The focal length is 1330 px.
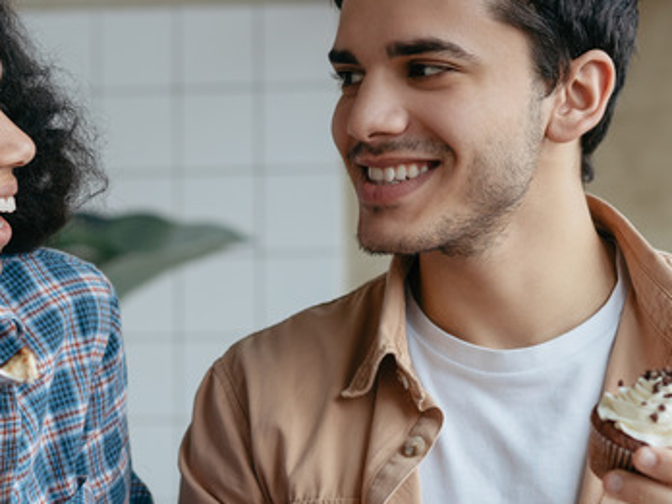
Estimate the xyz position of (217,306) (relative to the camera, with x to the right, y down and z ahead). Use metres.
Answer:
(-0.29, 0.13, 3.28)

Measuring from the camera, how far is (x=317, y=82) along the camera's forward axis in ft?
10.6

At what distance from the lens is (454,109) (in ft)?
5.07

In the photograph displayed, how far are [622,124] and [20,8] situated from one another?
1.49 m

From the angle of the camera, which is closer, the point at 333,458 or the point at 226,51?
the point at 333,458

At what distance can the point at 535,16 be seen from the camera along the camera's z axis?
161 centimetres

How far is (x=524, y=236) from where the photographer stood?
5.35 feet

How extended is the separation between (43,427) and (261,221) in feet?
5.56

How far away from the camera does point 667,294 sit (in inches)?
62.2

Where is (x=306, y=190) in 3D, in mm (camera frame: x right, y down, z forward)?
(-74, -151, 3256)

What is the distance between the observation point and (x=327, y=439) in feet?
5.24

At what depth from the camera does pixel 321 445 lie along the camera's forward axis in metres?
1.59

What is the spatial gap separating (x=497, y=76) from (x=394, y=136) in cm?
14

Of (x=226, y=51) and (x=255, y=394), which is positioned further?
(x=226, y=51)

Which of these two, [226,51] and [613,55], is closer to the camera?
[613,55]

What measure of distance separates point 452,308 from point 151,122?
1763mm

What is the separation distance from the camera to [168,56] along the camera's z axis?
3247 millimetres

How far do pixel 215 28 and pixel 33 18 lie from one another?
46 centimetres

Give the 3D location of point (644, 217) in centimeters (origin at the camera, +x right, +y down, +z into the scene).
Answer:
(72, -8, 320)

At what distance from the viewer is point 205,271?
10.7 feet

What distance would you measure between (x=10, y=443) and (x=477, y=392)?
0.55 m
